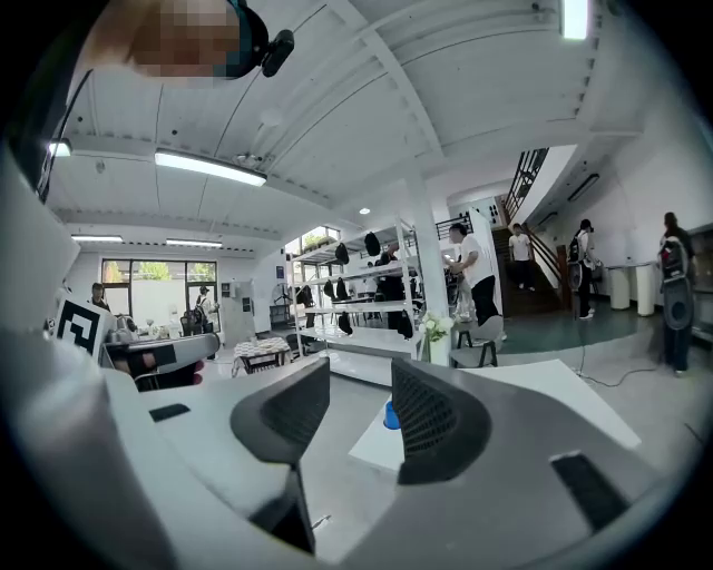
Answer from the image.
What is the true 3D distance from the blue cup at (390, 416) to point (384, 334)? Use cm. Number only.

176.5

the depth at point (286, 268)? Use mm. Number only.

5736

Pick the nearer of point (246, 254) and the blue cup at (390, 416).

blue cup at (390, 416)

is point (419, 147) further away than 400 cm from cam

nope

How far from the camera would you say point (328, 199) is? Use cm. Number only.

279.8

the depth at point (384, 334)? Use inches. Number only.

85.3

